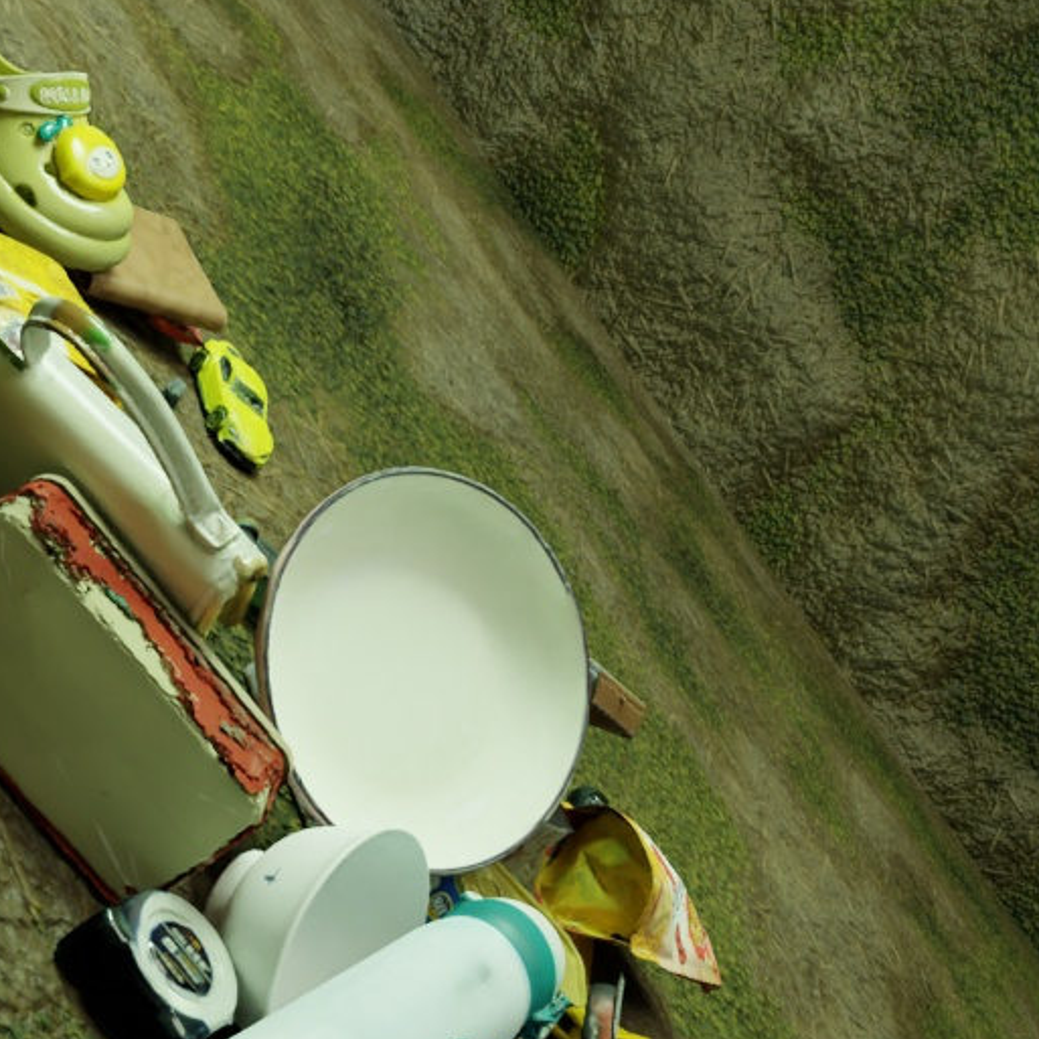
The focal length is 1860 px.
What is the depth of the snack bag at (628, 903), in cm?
117.8
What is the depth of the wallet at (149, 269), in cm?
119.3
